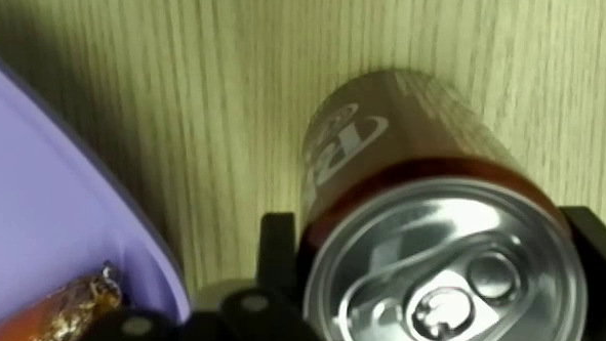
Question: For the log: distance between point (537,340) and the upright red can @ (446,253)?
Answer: 2.6 centimetres.

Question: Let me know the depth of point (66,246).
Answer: 25.1 centimetres.

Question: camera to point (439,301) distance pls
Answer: 14.8 centimetres.

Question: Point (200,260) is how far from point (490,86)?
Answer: 11.2 centimetres.

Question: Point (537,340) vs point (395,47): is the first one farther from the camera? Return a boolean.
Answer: False

